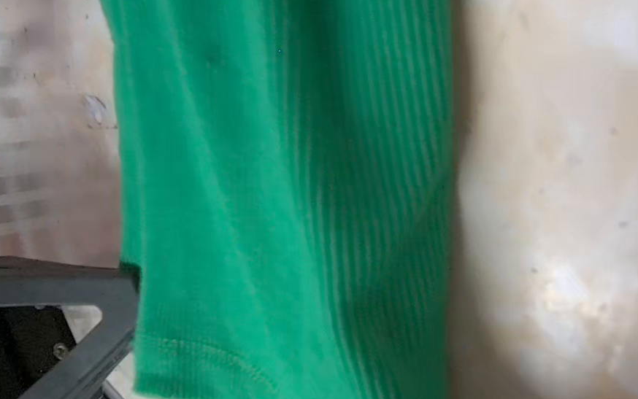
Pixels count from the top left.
Input: How much deeper does the point at (74, 15) sit in the image than the point at (204, 14), in inches?
Output: 4.8 inches
Input: Camera-to-point at (286, 47) range, in inches?
Output: 3.3 inches
Input: Compute the depth of the point at (3, 86) in camera coordinates. I need it in inches.
Output: 14.0 inches
